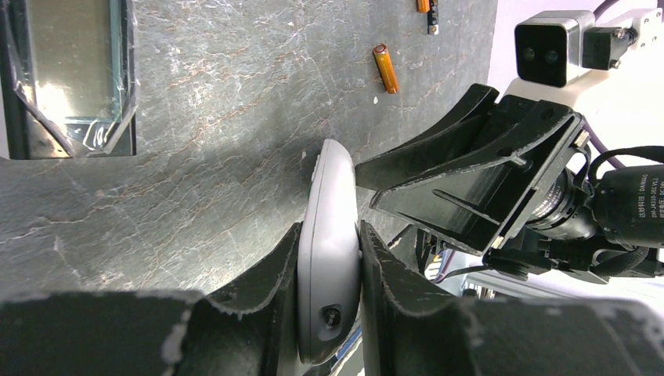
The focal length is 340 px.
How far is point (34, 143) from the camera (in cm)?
8.0
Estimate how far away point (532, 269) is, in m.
0.407
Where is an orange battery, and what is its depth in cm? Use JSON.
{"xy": [381, 55], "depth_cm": 25.5}
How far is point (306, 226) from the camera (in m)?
0.113
